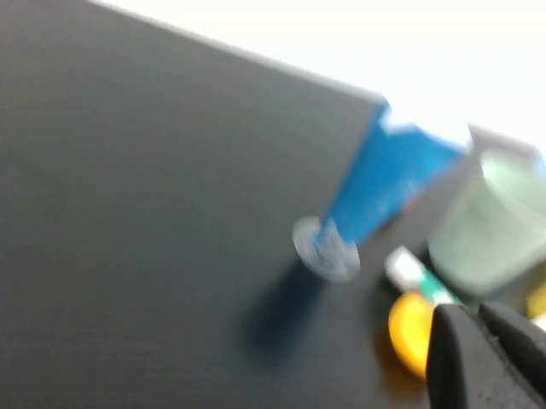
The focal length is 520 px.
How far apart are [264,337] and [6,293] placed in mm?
133

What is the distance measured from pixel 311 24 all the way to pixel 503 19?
0.746ft

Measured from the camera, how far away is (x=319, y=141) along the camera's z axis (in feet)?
1.596

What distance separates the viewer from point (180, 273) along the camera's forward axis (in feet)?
0.993

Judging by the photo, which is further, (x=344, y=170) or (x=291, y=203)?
(x=344, y=170)

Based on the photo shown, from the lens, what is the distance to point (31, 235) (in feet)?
0.931

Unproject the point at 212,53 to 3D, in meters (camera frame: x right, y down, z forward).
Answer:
(-0.065, -0.162, 0.539)

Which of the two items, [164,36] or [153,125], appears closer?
[153,125]

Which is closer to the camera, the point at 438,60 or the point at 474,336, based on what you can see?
the point at 474,336

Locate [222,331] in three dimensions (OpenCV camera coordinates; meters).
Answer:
(-0.029, 0.067, 0.284)

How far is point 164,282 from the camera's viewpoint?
0.294 m

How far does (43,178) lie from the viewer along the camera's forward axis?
317 millimetres

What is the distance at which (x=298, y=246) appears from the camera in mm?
359

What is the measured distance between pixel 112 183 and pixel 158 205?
0.107ft

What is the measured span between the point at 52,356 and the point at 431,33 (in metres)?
0.550

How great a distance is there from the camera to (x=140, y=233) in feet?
1.030

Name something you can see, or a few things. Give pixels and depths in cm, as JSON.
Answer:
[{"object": "duck", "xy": [411, 330], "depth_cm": 32.0}]

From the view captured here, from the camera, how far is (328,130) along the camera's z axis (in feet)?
1.672
